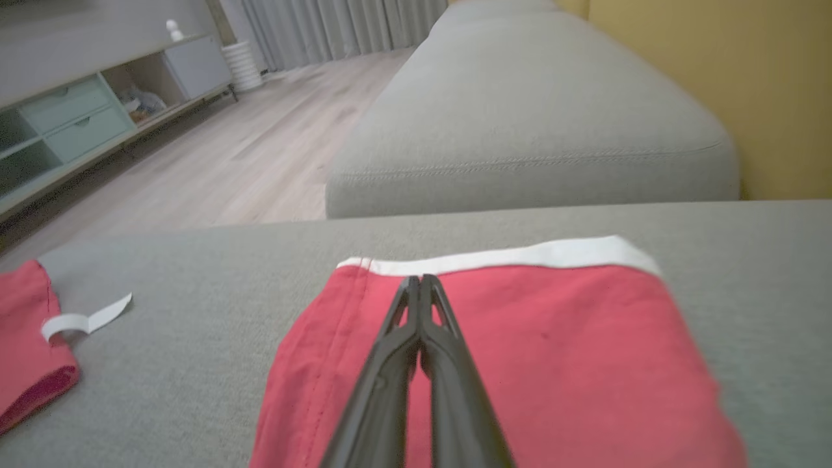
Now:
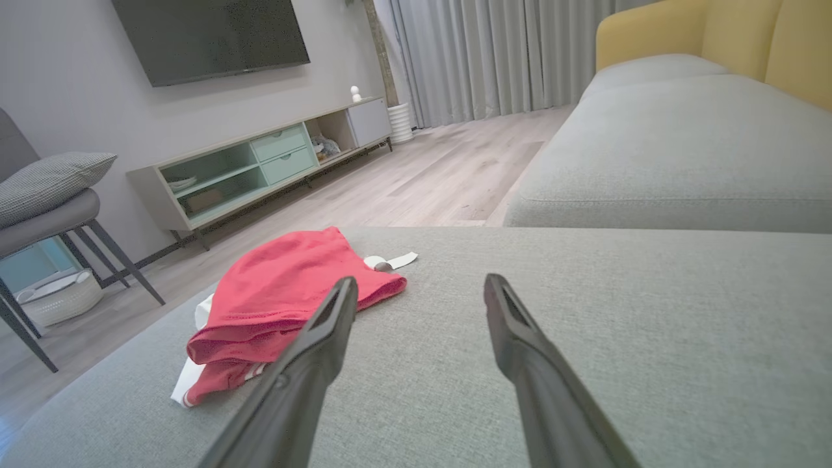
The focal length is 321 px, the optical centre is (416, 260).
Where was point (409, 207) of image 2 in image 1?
[256, 172]
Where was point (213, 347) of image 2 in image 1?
out of view
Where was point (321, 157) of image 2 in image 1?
[138, 117]
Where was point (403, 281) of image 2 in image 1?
[69, 371]
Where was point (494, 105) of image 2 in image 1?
[353, 42]
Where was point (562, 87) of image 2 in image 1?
[420, 22]
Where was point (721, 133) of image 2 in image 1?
[535, 81]
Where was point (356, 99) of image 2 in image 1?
[176, 37]
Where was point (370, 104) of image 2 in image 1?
[195, 44]
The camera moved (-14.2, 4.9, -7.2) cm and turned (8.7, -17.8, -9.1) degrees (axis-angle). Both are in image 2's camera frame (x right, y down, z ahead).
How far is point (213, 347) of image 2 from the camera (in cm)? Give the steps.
In image 1: out of view, so can't triangulate
Estimated depth ~ 24.3 cm
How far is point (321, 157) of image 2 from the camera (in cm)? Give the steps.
In image 1: (138, 117)
Lens distortion: too large to triangulate
Estimated depth ~ 252.8 cm
